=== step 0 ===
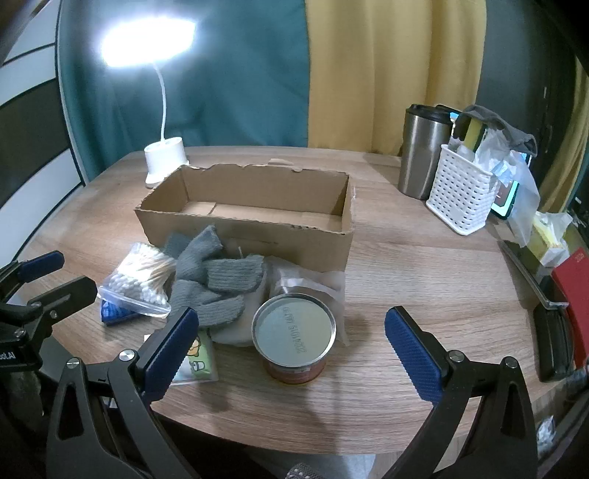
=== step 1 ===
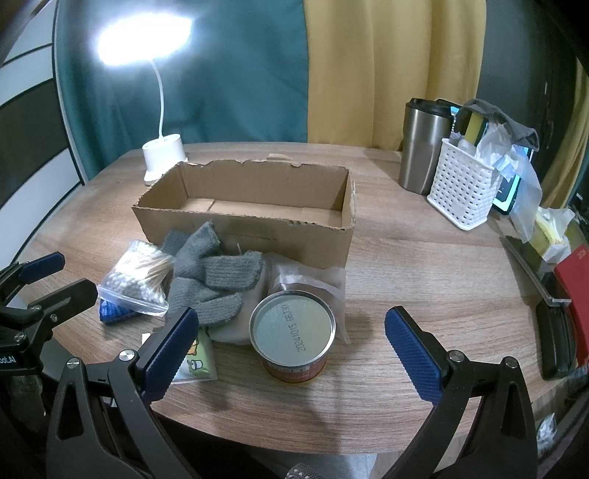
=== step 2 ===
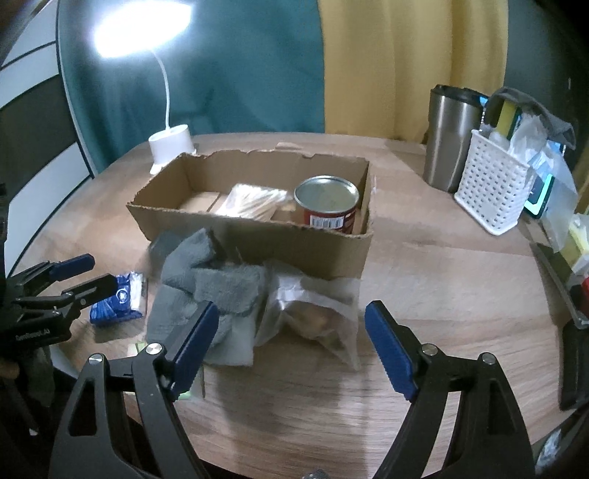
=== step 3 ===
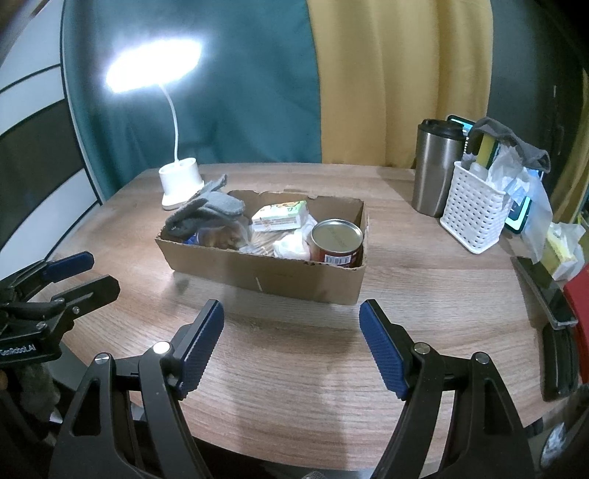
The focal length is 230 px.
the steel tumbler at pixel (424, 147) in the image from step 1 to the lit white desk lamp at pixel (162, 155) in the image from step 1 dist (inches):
19.8
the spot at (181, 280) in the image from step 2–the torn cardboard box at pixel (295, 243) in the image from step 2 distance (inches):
3.8
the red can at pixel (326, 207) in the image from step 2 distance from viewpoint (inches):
6.9
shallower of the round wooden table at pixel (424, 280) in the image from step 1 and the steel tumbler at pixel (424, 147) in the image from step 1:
round wooden table
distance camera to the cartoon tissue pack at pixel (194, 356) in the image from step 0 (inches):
5.9
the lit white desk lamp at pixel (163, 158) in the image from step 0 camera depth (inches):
16.1
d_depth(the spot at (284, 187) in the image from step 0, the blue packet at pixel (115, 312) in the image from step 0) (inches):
5.1
